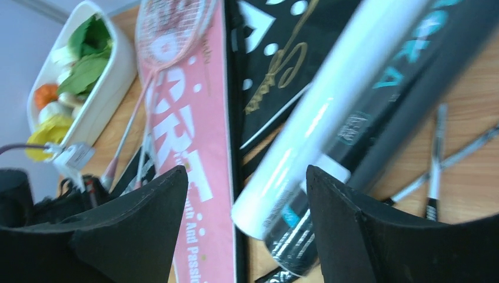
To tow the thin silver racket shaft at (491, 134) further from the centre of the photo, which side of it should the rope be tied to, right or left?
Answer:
Right.
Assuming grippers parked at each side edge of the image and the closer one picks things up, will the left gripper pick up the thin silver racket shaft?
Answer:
No.
